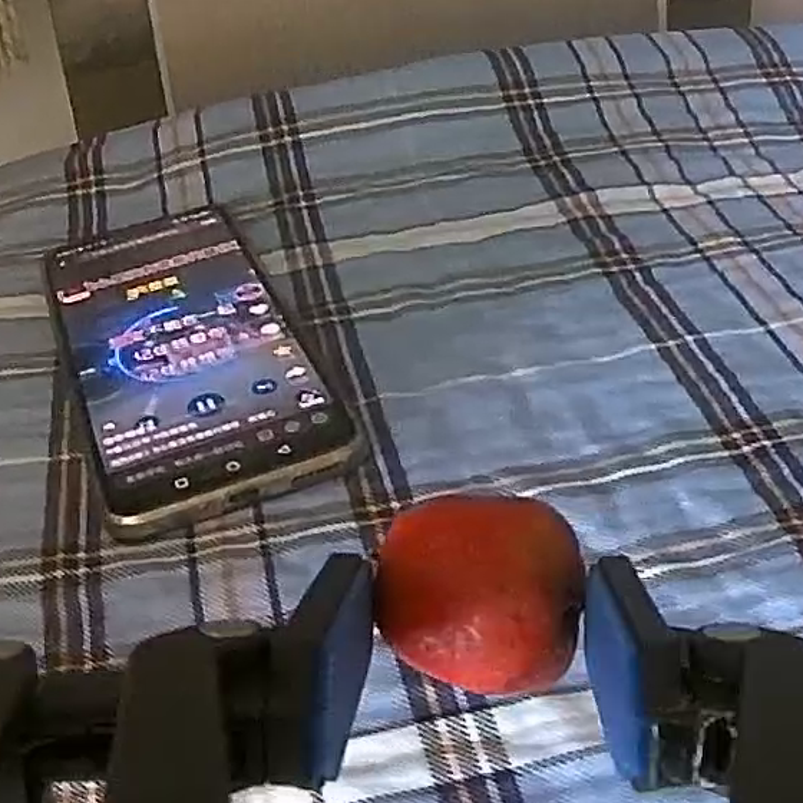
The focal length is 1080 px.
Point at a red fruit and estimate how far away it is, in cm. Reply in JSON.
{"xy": [479, 594], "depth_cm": 14.5}
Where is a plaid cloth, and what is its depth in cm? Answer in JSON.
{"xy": [598, 277], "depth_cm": 38.5}
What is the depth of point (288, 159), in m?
0.451
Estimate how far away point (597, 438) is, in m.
0.313
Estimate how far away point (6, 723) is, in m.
0.080
